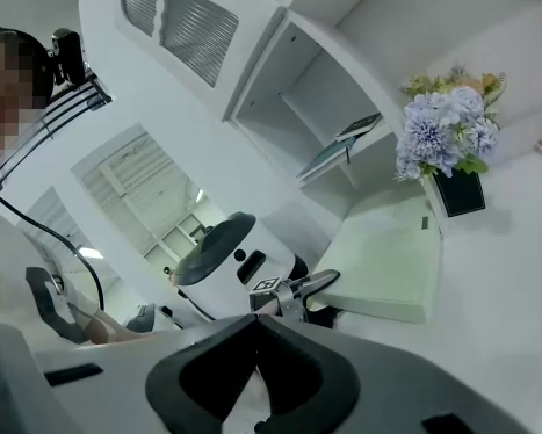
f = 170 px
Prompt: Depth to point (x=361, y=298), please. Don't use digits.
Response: Two hundred fifty-five millimetres.

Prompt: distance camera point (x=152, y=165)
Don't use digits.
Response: Two thousand three hundred seventy-six millimetres.

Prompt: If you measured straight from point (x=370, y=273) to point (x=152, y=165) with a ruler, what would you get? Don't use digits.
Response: Three thousand forty-nine millimetres.

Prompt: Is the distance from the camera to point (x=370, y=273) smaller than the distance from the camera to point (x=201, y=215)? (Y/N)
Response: Y.

